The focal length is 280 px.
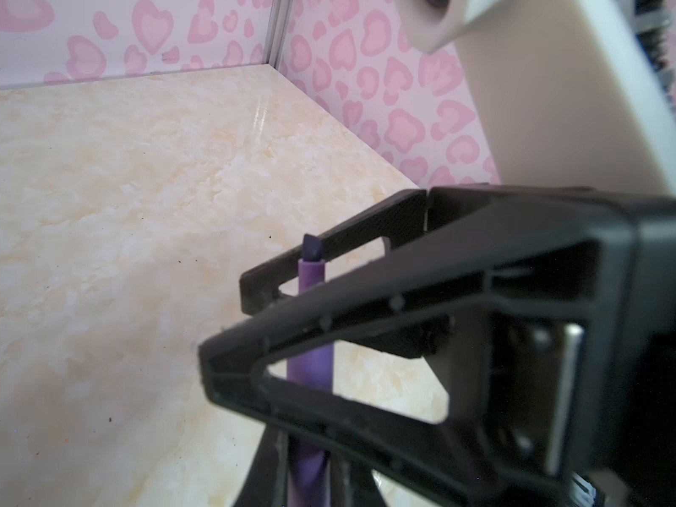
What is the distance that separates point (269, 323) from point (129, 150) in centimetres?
42.2

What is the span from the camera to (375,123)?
26.18 inches

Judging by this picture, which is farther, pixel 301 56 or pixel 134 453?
pixel 301 56

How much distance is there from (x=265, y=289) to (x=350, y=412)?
0.187 ft

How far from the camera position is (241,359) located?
0.065m

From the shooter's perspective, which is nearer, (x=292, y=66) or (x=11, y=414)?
(x=11, y=414)

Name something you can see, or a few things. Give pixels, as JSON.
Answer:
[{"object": "held purple pen", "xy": [313, 282]}]

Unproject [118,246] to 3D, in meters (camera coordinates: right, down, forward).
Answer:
(-0.234, -0.007, 0.280)

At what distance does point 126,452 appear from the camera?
198 mm

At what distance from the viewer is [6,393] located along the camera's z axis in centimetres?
18.4

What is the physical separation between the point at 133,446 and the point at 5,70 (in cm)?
50.0

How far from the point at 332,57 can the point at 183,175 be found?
0.464 m

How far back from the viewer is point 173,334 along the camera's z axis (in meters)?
0.256

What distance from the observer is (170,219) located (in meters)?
0.323

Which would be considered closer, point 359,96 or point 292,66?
point 359,96

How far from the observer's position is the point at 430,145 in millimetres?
627

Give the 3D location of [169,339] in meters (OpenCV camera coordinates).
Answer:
(-0.160, 0.076, 0.252)

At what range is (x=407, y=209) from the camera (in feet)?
0.374
